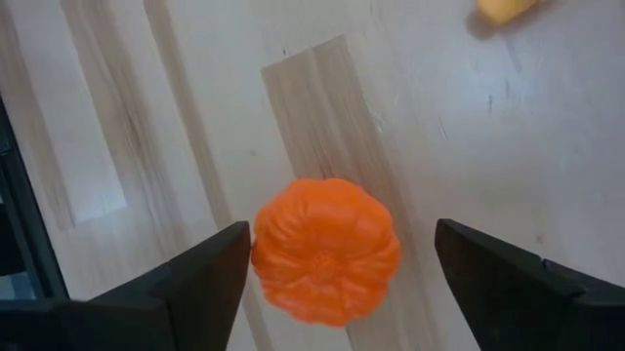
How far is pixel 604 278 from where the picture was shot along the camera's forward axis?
11.7 centimetres

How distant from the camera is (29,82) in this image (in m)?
0.16

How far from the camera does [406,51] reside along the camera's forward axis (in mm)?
124

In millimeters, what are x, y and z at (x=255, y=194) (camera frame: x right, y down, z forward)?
(-26, 7, 142)

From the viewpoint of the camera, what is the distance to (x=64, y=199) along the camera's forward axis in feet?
0.54

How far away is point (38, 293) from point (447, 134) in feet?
0.74

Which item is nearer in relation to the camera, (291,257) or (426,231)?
(291,257)

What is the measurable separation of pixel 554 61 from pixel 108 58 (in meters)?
0.19

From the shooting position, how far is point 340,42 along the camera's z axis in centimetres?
12.9

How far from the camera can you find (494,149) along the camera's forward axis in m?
0.12

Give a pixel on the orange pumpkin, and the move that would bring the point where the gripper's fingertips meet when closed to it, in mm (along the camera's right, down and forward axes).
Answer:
(327,251), offset (-6, 4, -10)

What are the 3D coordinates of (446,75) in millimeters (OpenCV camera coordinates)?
(51, -40, 122)

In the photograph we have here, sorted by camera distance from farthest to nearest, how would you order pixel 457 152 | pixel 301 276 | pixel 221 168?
pixel 221 168 > pixel 457 152 > pixel 301 276

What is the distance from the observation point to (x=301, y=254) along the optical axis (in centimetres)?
10.0

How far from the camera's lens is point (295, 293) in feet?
0.33

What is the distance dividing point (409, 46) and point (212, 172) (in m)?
0.10
